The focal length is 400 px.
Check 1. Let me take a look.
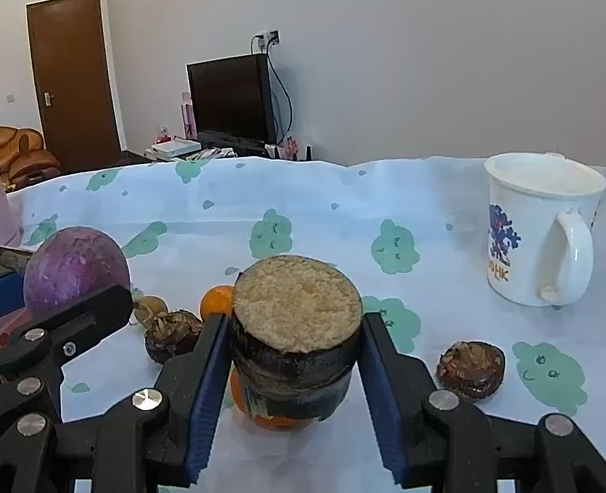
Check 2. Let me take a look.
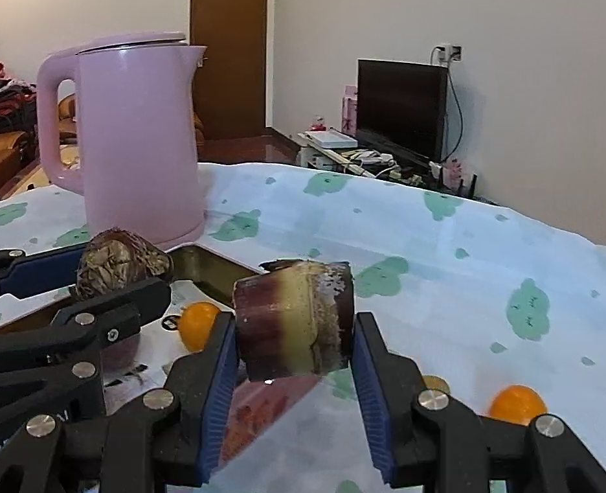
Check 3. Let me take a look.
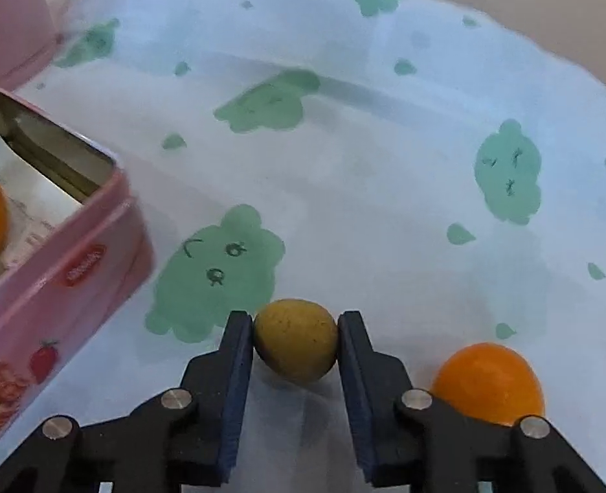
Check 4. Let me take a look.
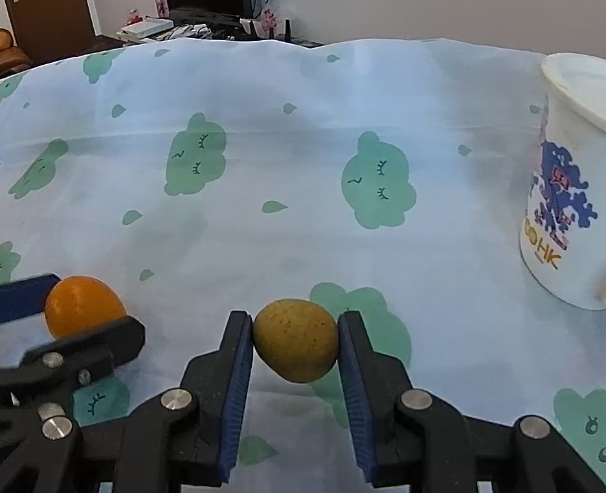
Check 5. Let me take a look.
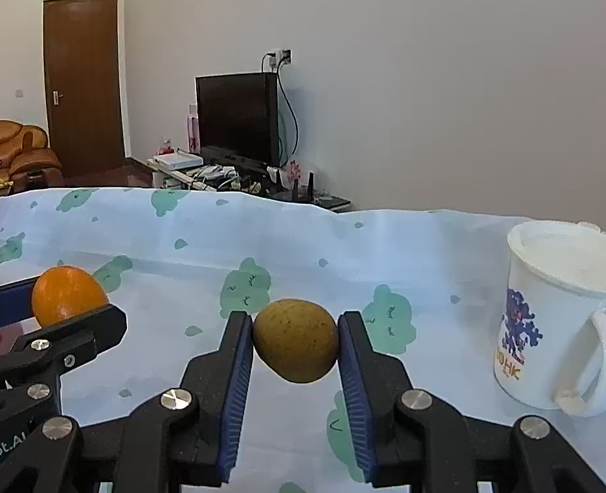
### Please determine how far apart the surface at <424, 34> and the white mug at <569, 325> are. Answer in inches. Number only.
49.8

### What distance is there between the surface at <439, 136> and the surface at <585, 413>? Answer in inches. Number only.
47.7

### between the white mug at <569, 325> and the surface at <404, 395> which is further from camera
white mug at <569, 325>

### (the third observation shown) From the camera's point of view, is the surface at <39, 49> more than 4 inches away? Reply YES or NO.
YES

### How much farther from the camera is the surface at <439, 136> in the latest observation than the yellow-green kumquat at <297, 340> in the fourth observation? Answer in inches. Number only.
44.4

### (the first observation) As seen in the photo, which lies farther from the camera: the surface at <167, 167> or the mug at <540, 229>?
surface at <167, 167>

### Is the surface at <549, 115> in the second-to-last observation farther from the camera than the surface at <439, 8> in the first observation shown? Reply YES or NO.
NO

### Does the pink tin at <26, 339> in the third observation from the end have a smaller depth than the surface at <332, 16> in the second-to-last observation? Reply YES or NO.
YES

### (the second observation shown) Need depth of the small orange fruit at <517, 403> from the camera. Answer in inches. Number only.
7.8

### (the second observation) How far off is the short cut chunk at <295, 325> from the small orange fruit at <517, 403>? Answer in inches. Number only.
6.6

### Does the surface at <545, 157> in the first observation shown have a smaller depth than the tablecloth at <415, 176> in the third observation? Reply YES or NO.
NO

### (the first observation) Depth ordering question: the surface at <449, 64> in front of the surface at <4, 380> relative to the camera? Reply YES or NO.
NO

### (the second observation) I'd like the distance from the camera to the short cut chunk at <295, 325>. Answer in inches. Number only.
4.5

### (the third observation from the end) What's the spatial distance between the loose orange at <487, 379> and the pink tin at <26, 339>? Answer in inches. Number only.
5.5

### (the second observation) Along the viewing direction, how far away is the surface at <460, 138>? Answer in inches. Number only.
66.1

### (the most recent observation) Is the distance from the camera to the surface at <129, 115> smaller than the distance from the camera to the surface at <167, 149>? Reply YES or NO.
NO

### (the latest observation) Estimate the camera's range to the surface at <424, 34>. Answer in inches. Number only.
45.6

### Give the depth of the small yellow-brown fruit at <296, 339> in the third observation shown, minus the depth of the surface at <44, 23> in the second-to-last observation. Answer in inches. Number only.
-112.8

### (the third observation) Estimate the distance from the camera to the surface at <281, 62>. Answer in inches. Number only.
9.3

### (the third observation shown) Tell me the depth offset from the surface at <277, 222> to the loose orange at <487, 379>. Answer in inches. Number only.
-2.7

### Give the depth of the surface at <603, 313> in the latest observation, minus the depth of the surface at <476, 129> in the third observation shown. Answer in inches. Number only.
-1.9

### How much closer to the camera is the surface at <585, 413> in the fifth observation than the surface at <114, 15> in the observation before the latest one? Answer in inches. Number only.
106.7

